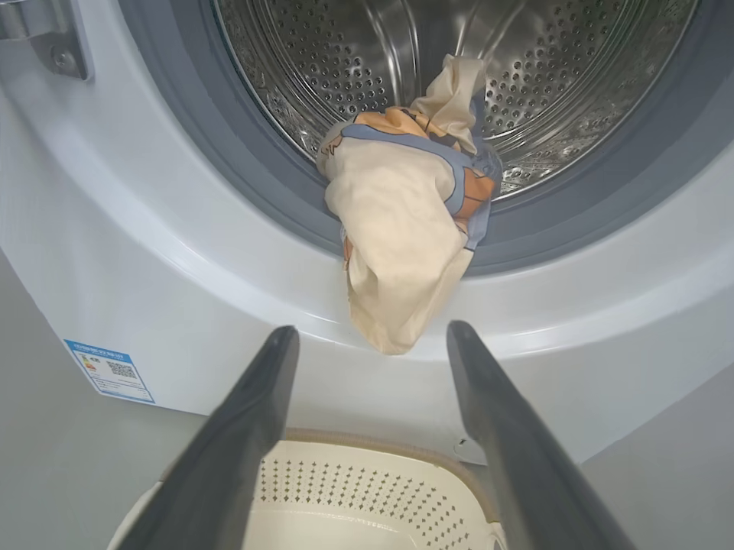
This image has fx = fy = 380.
Point to a grey-blue gasket, then give the depth in millimetres.
(238, 176), 227 millimetres
i need the depth for the drum at (582, 69)
Give it in millimetres. Digits only.
437
